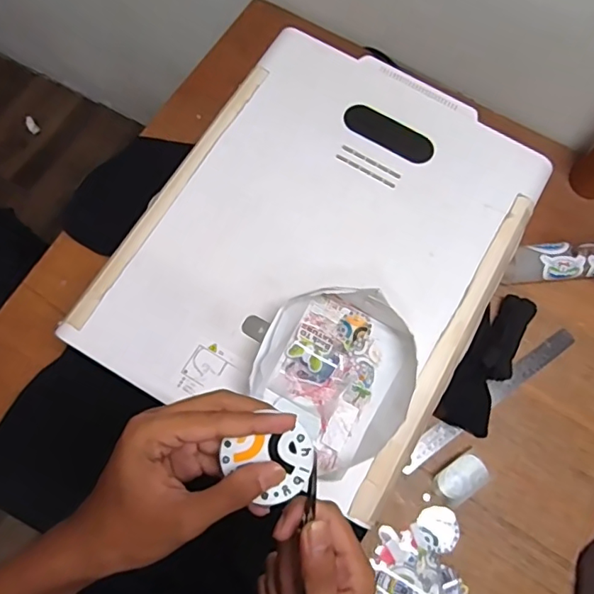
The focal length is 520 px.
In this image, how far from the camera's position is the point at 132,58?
1702 mm

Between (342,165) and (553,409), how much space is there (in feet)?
1.486

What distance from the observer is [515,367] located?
74.4 centimetres

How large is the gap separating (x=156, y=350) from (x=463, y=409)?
42.6 cm

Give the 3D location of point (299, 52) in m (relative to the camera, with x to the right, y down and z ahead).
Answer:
(0.003, -0.323, 0.685)

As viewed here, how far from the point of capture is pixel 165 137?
2.728 ft

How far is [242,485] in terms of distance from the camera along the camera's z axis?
316 millimetres

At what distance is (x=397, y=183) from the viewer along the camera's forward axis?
0.639 metres

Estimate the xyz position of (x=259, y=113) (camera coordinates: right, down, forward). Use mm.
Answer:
(-48, -232, 656)

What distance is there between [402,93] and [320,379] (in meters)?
0.392

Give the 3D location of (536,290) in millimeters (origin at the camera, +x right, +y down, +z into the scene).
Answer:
(365, -9, 790)

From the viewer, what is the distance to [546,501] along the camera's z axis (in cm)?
69.1

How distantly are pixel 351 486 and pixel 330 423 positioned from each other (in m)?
0.067

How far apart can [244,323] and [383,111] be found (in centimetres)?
32.9

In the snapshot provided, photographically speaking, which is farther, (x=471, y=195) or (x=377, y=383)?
(x=471, y=195)

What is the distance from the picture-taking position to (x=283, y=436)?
331mm

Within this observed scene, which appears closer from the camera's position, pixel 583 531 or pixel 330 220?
pixel 330 220

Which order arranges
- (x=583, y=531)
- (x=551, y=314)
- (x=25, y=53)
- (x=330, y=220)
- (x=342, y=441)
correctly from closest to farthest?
1. (x=342, y=441)
2. (x=330, y=220)
3. (x=583, y=531)
4. (x=551, y=314)
5. (x=25, y=53)

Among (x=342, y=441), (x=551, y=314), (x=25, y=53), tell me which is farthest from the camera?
(x=25, y=53)

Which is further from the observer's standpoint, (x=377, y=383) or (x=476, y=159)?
(x=476, y=159)

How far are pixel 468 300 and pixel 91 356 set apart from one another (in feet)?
1.409

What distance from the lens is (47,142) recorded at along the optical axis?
5.665 ft

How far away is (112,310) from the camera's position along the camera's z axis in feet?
1.908
